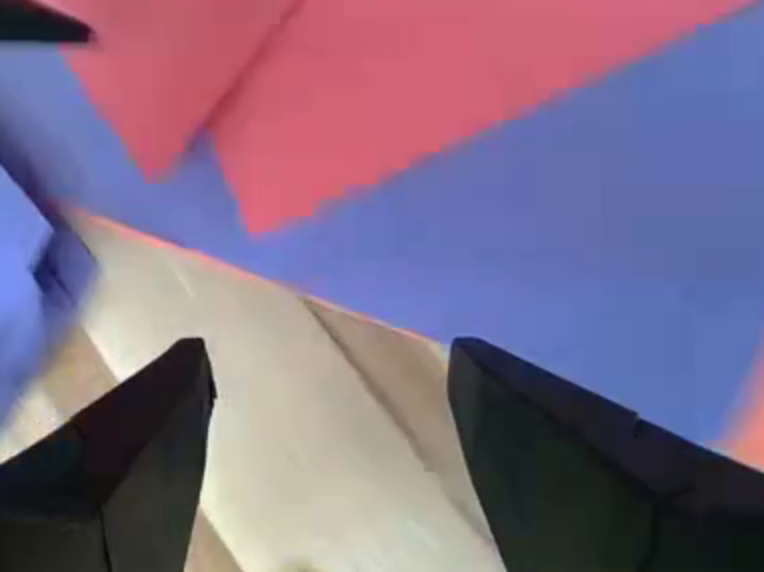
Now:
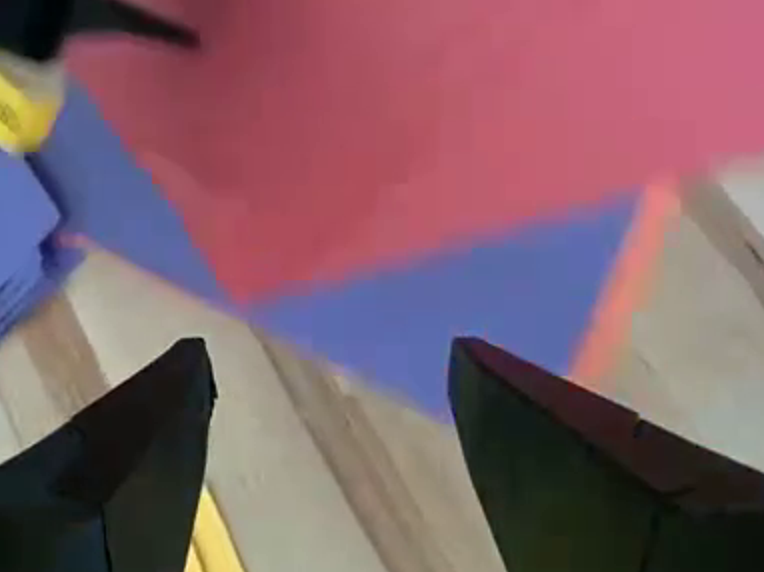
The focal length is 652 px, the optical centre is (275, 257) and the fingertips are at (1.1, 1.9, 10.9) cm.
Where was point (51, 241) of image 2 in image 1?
[48, 258]
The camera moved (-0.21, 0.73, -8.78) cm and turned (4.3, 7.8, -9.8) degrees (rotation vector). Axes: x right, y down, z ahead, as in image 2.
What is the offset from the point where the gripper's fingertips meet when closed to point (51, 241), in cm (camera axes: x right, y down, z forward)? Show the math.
Same point in image 1: (48, 258)
Lens distortion: small
Corrected for the turn = (48, 258) rotated by (-4.3, -7.8, 9.8) degrees = (-58, 259)
Parallax in x = -58 - 51 = -109 px
Pixels from centre = -58 - 275 = -333 px
Depth = (focal length * move right - pixels from centre * move ahead) / parallax = (652 * (-0.21) - (-333) * (-8.78)) / (-109) = (-136.92 - 2923.74) / (-109) = -3060.66 / (-109) = 28.1 cm
Right of the camera = (x - centre x) * depth / focal length = (51 - 275) * 28.1 / 652 = -9.7 cm
Down from the camera = (y - centre y) * depth / focal length = (241 - 257) * 28.1 / 652 = -0.7 cm
From the fingertips = (right, down, depth) - fingertips = (-9.7, -0.7, 28.1) - (1.1, 1.9, 10.9) = (-10.8, -2.6, 17.2) cm
Would closing now pinch that exact spot? no
